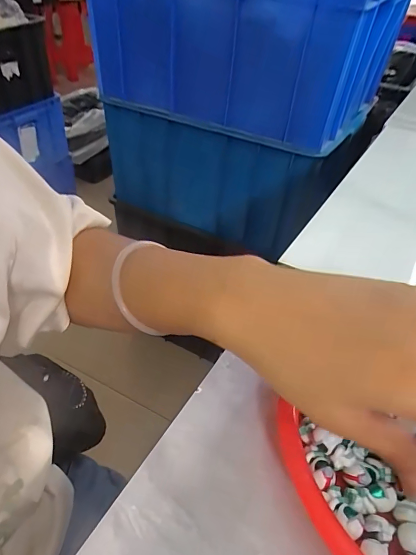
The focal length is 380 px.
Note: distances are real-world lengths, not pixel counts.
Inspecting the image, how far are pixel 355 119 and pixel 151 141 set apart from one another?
0.47 meters

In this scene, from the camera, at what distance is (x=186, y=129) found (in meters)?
0.89

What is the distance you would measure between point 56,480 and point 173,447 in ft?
0.50

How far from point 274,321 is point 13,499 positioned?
215mm

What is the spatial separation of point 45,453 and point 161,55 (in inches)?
30.07

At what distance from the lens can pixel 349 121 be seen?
976mm

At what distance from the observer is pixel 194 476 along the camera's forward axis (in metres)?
0.18

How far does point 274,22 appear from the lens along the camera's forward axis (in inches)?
30.33

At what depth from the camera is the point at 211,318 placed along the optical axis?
0.600 ft

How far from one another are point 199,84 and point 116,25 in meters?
0.18

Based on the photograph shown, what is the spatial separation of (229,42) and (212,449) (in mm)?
761

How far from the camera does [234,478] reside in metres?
0.18

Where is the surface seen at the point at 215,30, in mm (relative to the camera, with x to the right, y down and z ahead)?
(4, -398, 783)

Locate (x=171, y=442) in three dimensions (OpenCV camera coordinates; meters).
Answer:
(-0.021, 0.094, 0.195)

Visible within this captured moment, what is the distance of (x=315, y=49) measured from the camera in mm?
767

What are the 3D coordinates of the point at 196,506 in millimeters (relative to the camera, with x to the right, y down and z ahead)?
(-6, 117, 168)

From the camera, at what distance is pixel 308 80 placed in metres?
0.84

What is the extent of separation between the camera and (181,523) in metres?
0.16
